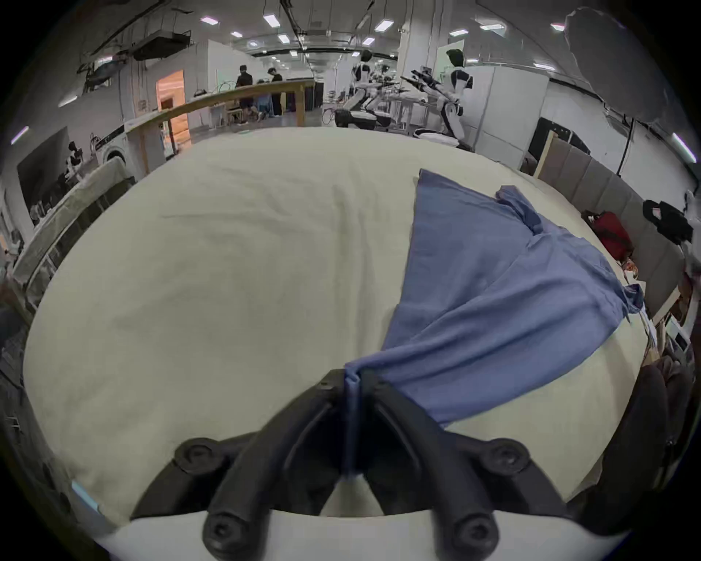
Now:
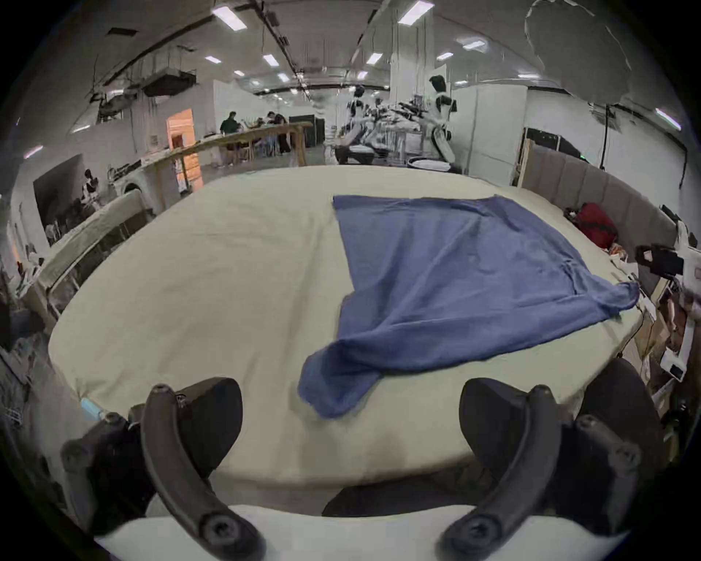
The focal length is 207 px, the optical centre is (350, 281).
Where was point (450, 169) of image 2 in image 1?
[459, 146]
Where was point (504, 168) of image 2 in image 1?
[512, 153]
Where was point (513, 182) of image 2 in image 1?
[523, 168]
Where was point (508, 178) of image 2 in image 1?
[517, 163]
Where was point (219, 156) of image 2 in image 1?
[210, 117]
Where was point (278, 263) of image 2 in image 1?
[303, 279]
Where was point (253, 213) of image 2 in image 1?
[249, 182]
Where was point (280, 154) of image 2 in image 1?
[274, 117]
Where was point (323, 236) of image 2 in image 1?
[364, 227]
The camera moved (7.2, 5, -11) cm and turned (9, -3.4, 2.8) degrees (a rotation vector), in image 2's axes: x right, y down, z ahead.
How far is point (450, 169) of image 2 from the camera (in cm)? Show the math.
Same point in image 1: (459, 146)
Lens distortion: too large to triangulate
Depth by eye ≈ 212.0 cm
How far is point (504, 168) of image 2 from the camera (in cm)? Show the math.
Same point in image 1: (512, 153)
Lens distortion: too large to triangulate
Depth by eye ≈ 207.2 cm
